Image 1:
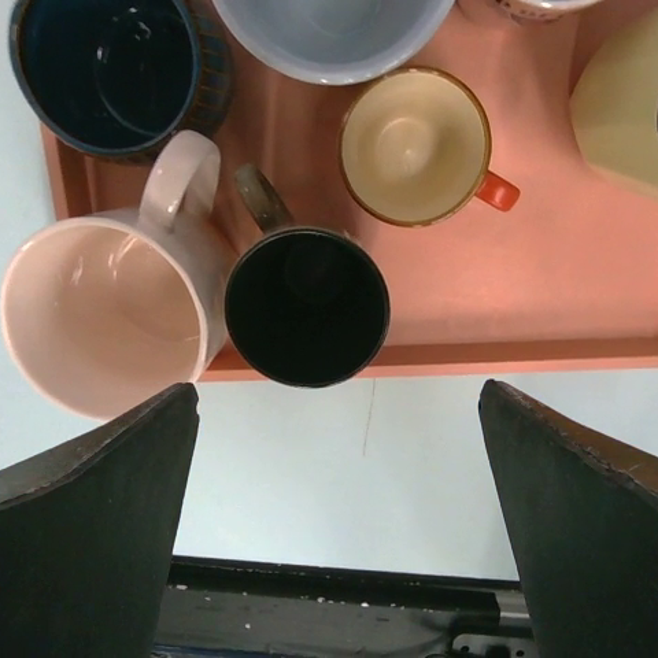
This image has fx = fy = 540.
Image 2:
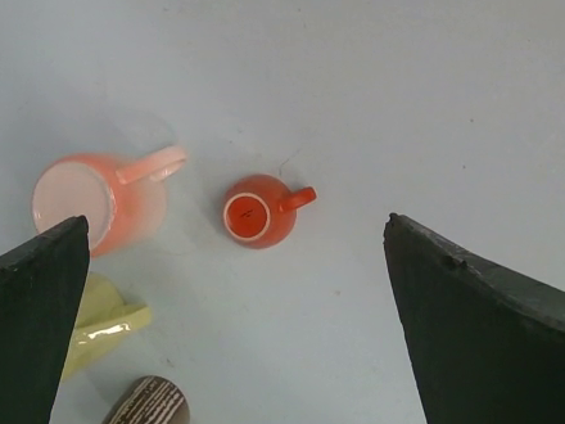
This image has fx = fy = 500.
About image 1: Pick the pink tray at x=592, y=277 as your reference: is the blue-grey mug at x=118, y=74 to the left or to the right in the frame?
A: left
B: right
A
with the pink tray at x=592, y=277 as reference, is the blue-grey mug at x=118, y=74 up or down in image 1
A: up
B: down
A
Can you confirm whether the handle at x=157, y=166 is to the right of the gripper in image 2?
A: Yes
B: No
B
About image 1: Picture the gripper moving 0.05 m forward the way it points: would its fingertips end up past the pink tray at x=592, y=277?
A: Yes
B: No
B
